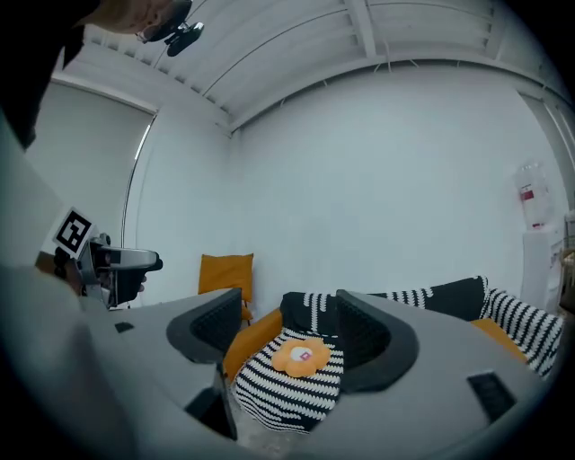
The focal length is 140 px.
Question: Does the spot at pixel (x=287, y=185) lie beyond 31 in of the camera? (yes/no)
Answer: Yes.

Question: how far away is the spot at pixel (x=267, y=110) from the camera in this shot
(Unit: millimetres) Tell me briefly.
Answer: The spot at pixel (x=267, y=110) has a depth from the camera of 1364 mm.

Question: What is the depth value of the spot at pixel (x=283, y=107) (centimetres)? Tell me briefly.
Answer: The camera sees the spot at pixel (x=283, y=107) at a depth of 130.7 cm.

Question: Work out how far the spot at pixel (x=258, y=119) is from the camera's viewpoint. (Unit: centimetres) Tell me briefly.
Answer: Seen from the camera, the spot at pixel (x=258, y=119) lies at a depth of 148.3 cm.

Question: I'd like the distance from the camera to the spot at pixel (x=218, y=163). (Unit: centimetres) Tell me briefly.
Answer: The distance between the lens and the spot at pixel (x=218, y=163) is 137.7 cm.

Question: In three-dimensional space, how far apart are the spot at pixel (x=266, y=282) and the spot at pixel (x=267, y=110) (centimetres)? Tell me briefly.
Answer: The distance from the spot at pixel (x=266, y=282) to the spot at pixel (x=267, y=110) is 197.4 cm.

